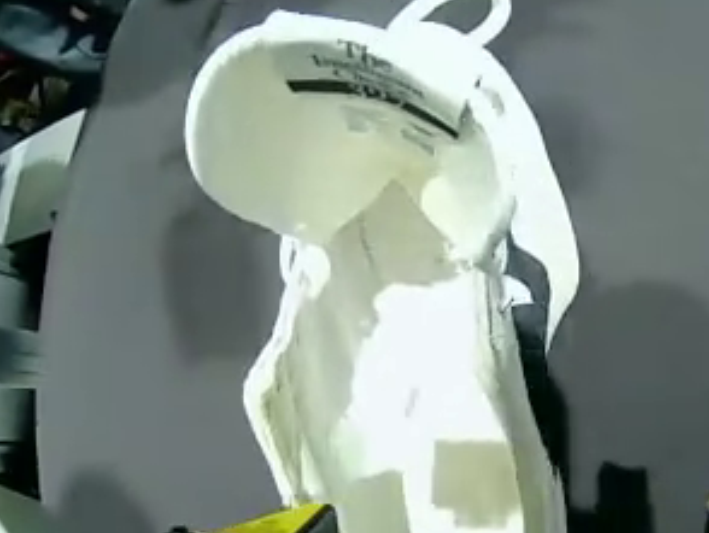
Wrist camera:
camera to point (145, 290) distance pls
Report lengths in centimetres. ~30.7 centimetres
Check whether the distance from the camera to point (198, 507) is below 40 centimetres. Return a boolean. true
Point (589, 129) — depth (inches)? ~9.1 inches
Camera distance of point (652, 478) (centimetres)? ~17.8 centimetres
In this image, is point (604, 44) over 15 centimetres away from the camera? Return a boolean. true
